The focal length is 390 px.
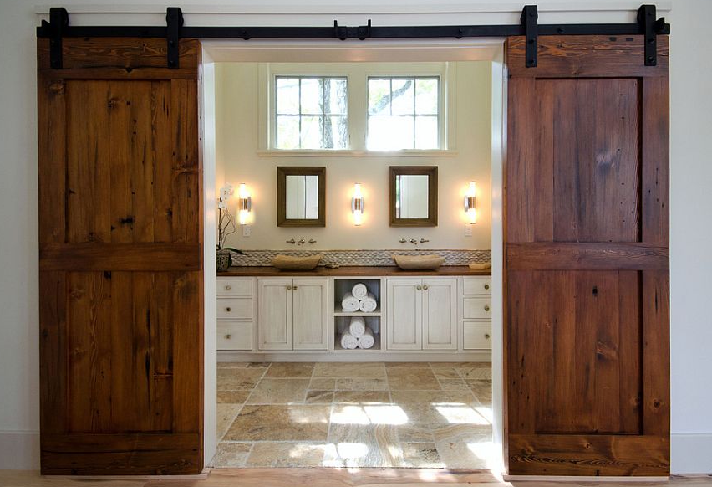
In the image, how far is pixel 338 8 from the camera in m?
1.93

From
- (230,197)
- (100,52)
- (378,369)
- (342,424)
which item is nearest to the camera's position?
(100,52)

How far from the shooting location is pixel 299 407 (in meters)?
2.79

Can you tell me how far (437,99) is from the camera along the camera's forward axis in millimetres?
4375

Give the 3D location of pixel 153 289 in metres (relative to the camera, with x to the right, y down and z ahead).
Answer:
(-1.00, 0.23, 1.92)

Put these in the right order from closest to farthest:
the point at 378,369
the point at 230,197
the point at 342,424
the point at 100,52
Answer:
1. the point at 100,52
2. the point at 342,424
3. the point at 378,369
4. the point at 230,197

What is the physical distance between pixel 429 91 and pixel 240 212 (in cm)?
250

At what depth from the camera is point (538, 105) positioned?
190 centimetres

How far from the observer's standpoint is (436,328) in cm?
373

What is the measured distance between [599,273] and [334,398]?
198 centimetres

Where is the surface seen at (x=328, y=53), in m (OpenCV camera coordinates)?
(-0.14, -0.98, 2.01)

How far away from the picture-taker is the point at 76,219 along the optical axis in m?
1.91

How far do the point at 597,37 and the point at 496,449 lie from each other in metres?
2.13

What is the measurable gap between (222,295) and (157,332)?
71.6 inches

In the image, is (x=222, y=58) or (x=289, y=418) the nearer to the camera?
(x=222, y=58)

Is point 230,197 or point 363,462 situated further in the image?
point 230,197

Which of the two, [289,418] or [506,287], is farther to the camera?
[289,418]

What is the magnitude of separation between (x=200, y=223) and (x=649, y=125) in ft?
7.32

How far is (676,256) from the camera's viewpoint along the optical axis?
195 cm

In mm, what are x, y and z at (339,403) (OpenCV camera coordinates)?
(-120, 1167, 2843)

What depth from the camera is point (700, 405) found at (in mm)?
1975

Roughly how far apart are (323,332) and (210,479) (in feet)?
6.10

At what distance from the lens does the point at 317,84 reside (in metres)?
4.34
